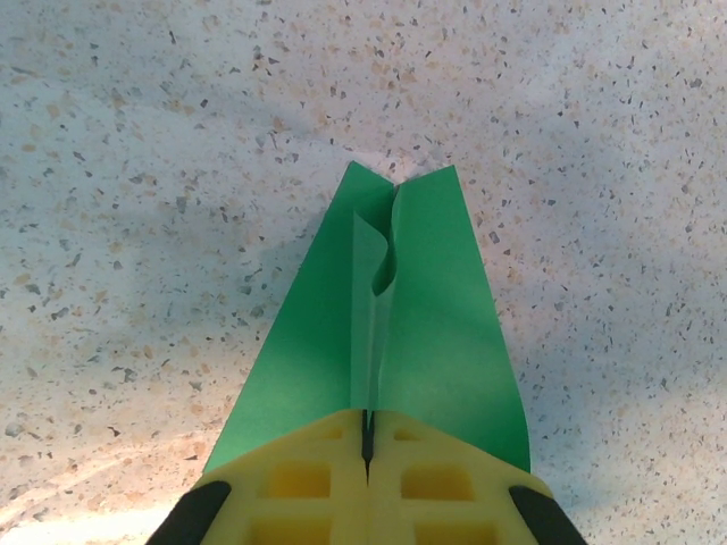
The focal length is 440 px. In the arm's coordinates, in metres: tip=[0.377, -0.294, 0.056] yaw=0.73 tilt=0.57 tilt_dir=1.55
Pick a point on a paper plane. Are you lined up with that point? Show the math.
Paper plane: at (426, 318)
Going straight down, the gripper lands at: (316, 381)
Error right in the picture ~ 0.038 m
Error up in the picture ~ 0.016 m
Picture right, in the arm's axes = (cos(yaw), sin(yaw)) = (cos(0.73), sin(0.73)) = (0.745, 0.667)
Picture up, in the arm's axes = (-sin(yaw), cos(yaw)) = (-0.667, 0.745)
Move = error right * picture right + error up * picture up = 0.038 * (0.745, 0.667) + 0.016 * (-0.667, 0.745) = (0.018, 0.037) m
Target = tip + move = (0.377, -0.294) + (0.018, 0.037) = (0.395, -0.257) m
Length of the move = sqrt(0.018**2 + 0.037**2) = 0.041 m
Lined up (within 0.02 m)? 0.041 >= 0.02, so no
